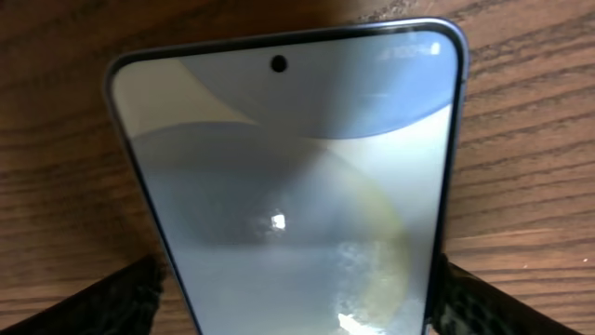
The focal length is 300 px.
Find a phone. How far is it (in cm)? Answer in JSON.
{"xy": [288, 128], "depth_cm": 6.8}
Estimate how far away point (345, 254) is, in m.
0.083
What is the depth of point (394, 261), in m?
0.084
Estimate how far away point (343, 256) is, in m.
0.083
